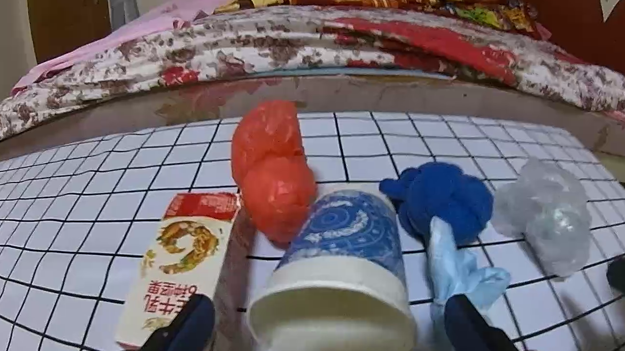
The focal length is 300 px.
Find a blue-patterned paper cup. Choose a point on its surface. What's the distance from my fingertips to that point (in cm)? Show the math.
Where the fingertips would meet: pixel (325, 289), depth ≈ 13.1 cm
Blue-patterned paper cup: pixel (335, 284), depth ≈ 9.3 cm
Ahead = object depth - fingertip depth = 9.3 - 13.1 = -3.8 cm
Right of the fingertips ≈ 0.3 cm
Down from the fingertips ≈ -1.2 cm
Distance = √(ahead² + right² + down²) = √((-3.8)² + 0.3² + (-1.2)²) = 4.0 cm
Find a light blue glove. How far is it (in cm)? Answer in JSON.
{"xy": [461, 275], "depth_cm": 14.4}
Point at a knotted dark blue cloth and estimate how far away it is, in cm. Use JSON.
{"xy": [441, 207], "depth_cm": 16.7}
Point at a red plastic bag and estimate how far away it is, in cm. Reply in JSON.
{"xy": [273, 172], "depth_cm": 17.1}
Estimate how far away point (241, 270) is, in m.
0.168
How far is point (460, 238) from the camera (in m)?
0.174
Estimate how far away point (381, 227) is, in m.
0.130
